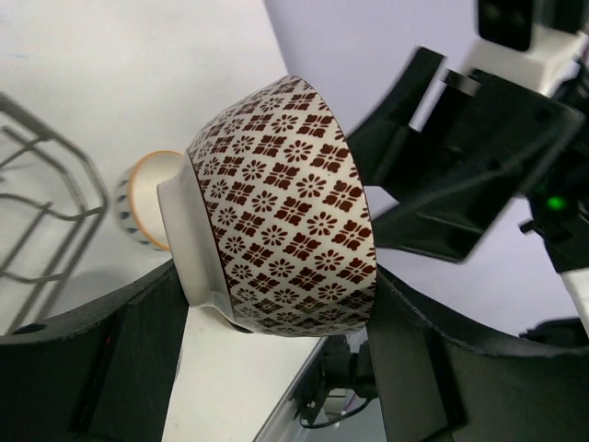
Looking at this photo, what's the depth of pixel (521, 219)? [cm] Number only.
68.5
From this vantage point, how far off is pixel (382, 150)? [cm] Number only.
25.2
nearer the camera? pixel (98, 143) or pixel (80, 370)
pixel (80, 370)
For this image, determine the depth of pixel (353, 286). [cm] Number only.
11.5
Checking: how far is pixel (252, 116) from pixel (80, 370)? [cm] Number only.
8.7
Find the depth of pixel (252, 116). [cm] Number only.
12.1
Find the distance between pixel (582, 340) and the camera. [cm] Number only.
43.4
